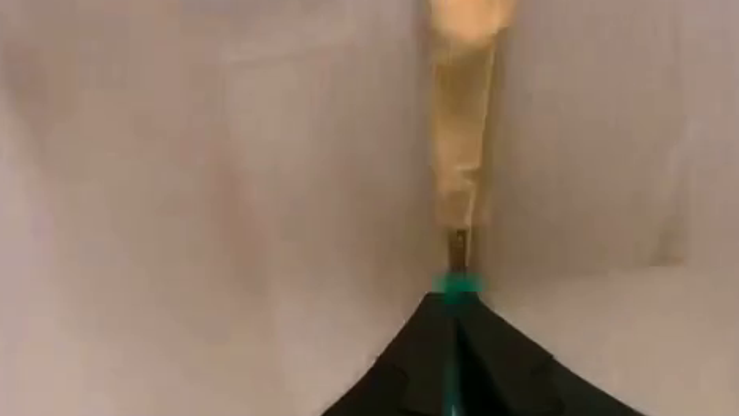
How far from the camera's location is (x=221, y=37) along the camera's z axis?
104mm

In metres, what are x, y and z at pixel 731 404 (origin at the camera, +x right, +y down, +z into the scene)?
(0.082, 0.044, 0.107)

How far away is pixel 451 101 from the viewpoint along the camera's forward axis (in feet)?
0.331

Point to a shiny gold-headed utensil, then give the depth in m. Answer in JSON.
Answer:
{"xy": [465, 114], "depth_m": 0.101}

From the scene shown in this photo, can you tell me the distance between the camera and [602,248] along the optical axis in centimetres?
10.3

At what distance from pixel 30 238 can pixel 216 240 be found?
0.138 feet

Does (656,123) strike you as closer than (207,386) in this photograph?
Yes

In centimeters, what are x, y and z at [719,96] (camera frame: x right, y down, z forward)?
(6.8, -2.2, 9.4)

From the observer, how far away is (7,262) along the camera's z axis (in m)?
0.120

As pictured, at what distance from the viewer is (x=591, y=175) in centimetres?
10.1

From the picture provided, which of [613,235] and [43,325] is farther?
[43,325]

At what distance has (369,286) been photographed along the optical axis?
0.365 ft

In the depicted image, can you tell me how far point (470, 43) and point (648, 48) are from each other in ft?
0.112

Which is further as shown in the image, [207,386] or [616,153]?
[207,386]

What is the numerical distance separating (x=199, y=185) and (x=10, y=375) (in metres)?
0.069

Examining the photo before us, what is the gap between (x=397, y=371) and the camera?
0.069 meters

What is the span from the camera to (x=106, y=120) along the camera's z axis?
0.363 ft
